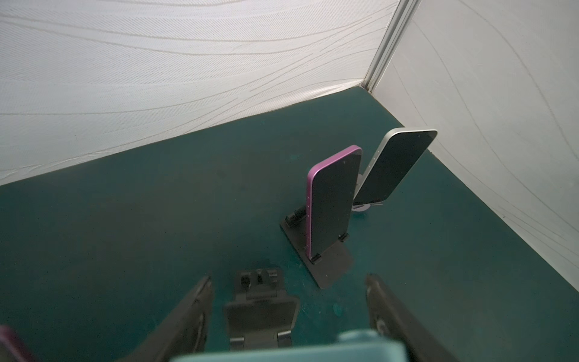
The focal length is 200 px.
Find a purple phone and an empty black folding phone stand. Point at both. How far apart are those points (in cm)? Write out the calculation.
Purple phone: at (332, 201), depth ~ 22.5 cm
Empty black folding phone stand: at (260, 313), depth ~ 18.0 cm
Offset across the image ~ 11.5 cm
Depth offset = 22.5 - 18.0 = 4.5 cm
Total distance = sqrt(offset across the image**2 + depth offset**2) = sqrt(11.5**2 + 4.5**2) = 12.3 cm
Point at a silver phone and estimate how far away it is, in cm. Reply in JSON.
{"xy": [394, 166], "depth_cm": 27.9}
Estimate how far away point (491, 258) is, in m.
0.353
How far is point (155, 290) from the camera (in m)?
0.270
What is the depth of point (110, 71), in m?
0.290
